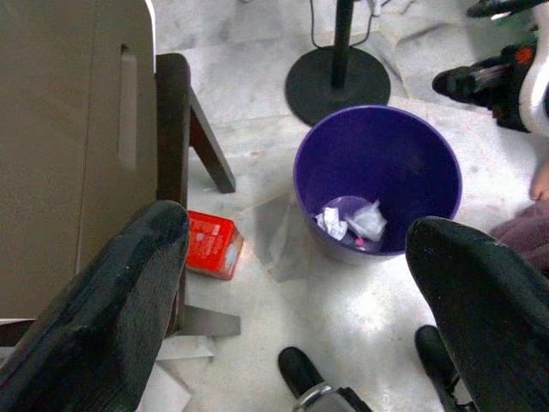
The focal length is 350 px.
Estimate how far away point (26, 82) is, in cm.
20.8
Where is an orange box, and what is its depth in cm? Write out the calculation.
Pixel: (216, 240)
Opposite edges: (205, 274), (218, 216)
Apparent size = √((218 − 205)² + (274 − 216)²) = 59 px
Physical size ≈ 11.9 cm
Depth = focal length × physical size / apparent size = 350 × 11.9 / 59 = 70.6 cm
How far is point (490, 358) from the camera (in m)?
0.067
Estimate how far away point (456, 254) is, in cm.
7.8
